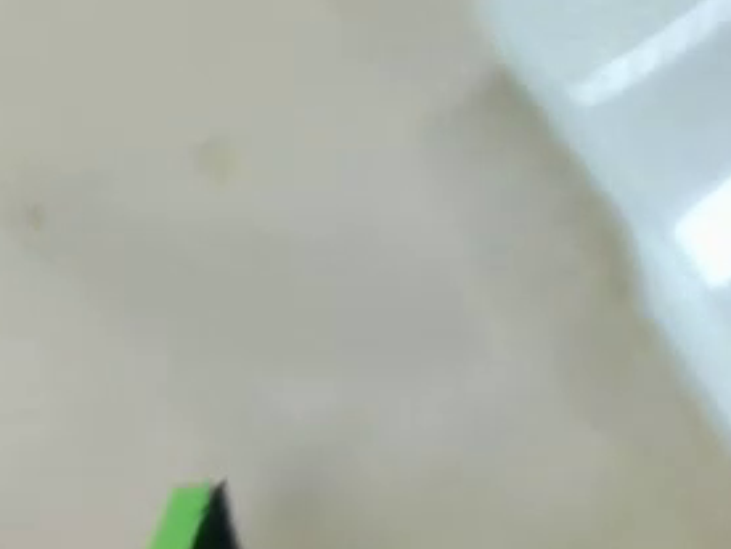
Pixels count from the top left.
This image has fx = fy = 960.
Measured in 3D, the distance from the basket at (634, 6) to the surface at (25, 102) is 7.3 inches.
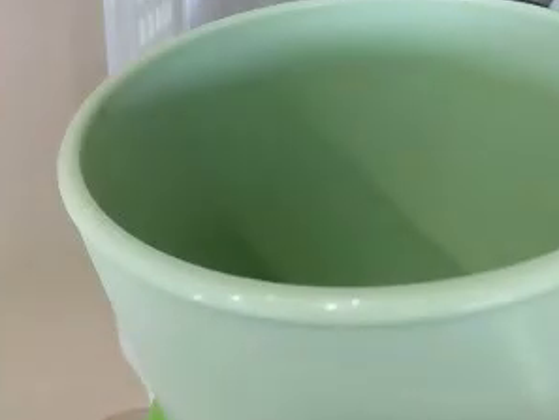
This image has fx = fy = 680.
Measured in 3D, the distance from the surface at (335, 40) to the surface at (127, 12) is 3.1 inches.
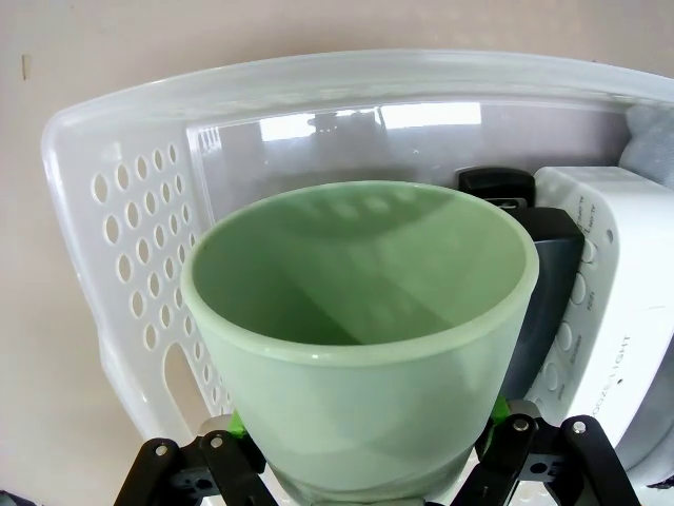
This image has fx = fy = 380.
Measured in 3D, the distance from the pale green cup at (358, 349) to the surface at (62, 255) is 7.2 inches.
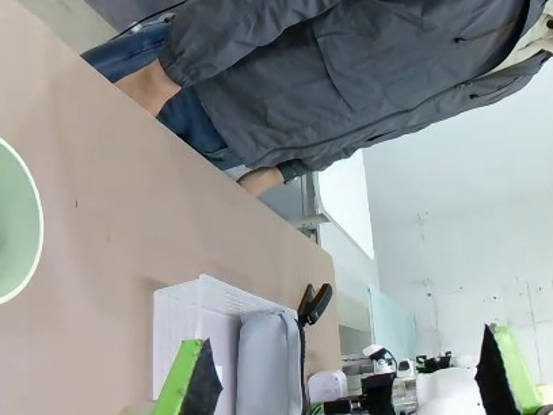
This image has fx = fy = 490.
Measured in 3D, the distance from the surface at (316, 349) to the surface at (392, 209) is 112.1 inches.
